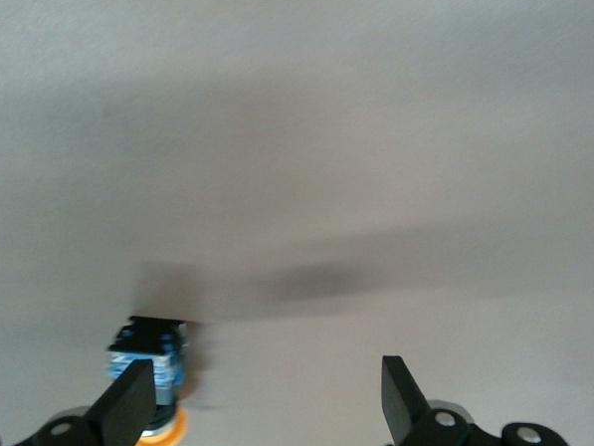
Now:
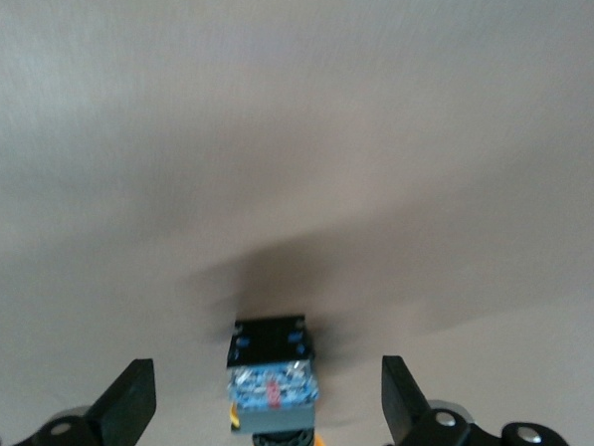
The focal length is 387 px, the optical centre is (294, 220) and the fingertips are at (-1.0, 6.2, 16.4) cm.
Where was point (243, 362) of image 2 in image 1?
[121, 349]
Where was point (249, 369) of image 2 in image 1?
[124, 354]
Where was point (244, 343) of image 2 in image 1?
[128, 334]
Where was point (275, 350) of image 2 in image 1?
[147, 345]
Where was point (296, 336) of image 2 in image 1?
[167, 337]
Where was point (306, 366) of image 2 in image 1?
[167, 360]
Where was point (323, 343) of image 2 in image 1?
[196, 344]
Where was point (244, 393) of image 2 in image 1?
[117, 370]
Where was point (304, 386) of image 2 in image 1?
[164, 374]
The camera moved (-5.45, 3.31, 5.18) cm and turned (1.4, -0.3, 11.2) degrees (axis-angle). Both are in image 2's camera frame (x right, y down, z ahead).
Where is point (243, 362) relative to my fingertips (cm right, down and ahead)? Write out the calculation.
Match in image 1: (121, 349)
Lens distortion: small
Corrected for the turn = (121, 349) rotated by (-1.4, 0.3, -11.2) degrees = (151, 391)
Shift in x = 151 - 243 = -92 px
Pixels from centre = 151 - 294 = -143 px
Depth = (focal length · move right - pixels from centre · move ahead) / shift = (387 · (-5.45) - (-143) · 5.18) / (-92) = (-2109.15 - (-740.74)) / (-92) = -1368.41 / (-92) = 14.9 cm
Right of the camera = (x - centre x) · depth / focal length = (243 - 294) · 14.9 / 387 = -2.0 cm
Down from the camera = (y - centre y) · depth / focal length = (362 - 220) · 14.9 / 387 = 5.5 cm
From the fingertips = (right, down, depth) - fingertips = (-2.0, 5.5, 14.9) - (-1.0, 6.2, 16.4) = (-1.0, -0.7, -1.5) cm
Between the fingers? yes
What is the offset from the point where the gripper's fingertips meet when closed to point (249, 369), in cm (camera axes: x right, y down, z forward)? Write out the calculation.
Match in image 1: (124, 354)
Lens distortion: small
Corrected for the turn = (124, 354) rotated by (-1.4, 0.3, -11.2) degrees = (155, 395)
Shift in x = 155 - 249 = -94 px
Pixels from centre = 155 - 294 = -139 px
Depth = (focal length · move right - pixels from centre · move ahead) / shift = (387 · (-5.45) - (-139) · 5.18) / (-94) = (-2109.15 - (-720.02)) / (-94) = -1389.13 / (-94) = 14.8 cm
Right of the camera = (x - centre x) · depth / focal length = (249 - 294) · 14.8 / 387 = -1.7 cm
Down from the camera = (y - centre y) · depth / focal length = (369 - 220) · 14.8 / 387 = 5.7 cm
From the fingertips = (right, down, depth) - fingertips = (-1.7, 5.7, 14.8) - (-1.0, 6.2, 16.4) = (-0.7, -0.5, -1.6) cm
Between the fingers? yes
